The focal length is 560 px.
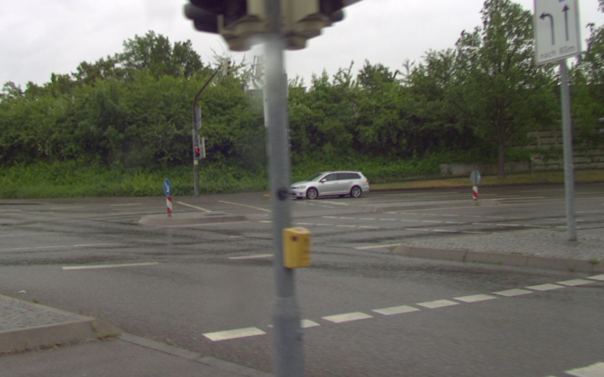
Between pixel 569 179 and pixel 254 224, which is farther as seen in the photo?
pixel 569 179

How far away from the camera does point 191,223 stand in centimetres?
1744

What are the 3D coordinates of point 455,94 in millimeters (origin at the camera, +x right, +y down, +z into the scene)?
(9534, -5853, 37163)

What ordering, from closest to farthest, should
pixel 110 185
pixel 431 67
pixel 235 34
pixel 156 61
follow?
1. pixel 235 34
2. pixel 110 185
3. pixel 431 67
4. pixel 156 61

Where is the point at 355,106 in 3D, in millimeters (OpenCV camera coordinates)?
(3918, -6034, 43065)

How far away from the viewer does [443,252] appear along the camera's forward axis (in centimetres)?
1093

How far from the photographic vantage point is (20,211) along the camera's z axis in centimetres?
2560

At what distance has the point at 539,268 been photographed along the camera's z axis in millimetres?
9817

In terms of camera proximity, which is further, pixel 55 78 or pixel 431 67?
pixel 55 78

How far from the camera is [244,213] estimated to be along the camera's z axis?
21036 millimetres

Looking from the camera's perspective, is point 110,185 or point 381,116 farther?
point 381,116

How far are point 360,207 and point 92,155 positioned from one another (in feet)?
81.0

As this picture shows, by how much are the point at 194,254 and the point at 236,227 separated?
5434mm

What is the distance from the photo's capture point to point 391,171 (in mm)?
40565

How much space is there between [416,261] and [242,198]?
71.5 feet

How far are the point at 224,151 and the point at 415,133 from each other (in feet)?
46.9

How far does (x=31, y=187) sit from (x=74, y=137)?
479 cm

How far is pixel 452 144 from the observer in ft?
146

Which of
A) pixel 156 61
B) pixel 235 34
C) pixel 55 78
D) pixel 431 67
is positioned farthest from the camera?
pixel 55 78

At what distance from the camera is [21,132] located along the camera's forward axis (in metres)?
39.9

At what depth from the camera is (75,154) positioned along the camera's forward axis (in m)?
39.0

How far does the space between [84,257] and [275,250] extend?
379 centimetres

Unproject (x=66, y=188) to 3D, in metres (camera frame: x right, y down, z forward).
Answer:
(-15.76, 0.02, 35.62)
